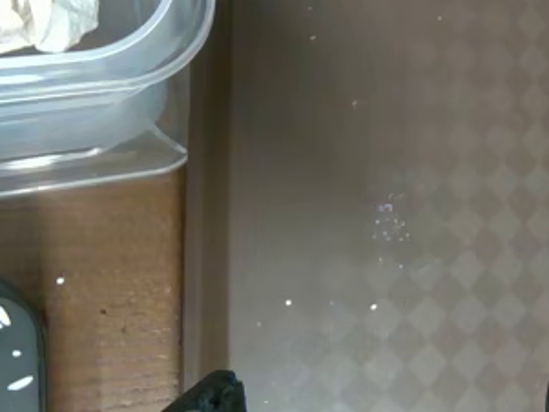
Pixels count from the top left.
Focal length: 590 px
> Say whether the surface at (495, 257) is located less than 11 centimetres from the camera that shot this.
nope
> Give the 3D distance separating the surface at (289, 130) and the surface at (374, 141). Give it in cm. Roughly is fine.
That's roughly 3 centimetres.
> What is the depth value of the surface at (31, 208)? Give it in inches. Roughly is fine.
8 inches or so.
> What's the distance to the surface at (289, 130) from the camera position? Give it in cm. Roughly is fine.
The surface at (289, 130) sits about 22 centimetres away.
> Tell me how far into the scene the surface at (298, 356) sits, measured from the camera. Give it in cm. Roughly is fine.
The surface at (298, 356) sits about 21 centimetres away.
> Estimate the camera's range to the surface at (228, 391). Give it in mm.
It's roughly 94 millimetres from the lens.
